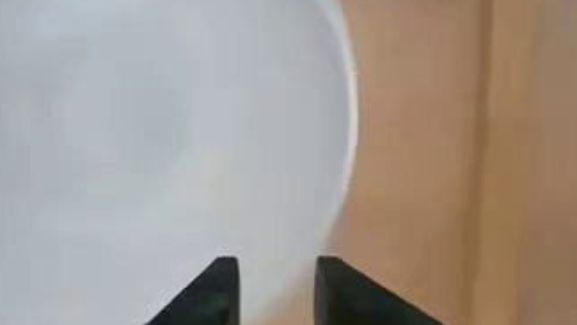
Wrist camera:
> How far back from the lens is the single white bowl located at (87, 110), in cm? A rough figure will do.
22cm
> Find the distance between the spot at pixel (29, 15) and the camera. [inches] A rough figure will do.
8in
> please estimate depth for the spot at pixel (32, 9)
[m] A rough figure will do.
0.20m
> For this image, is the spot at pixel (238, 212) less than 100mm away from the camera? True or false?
false
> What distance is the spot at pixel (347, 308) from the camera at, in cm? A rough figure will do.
8cm
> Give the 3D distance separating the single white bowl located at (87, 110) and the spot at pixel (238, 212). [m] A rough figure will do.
0.07m
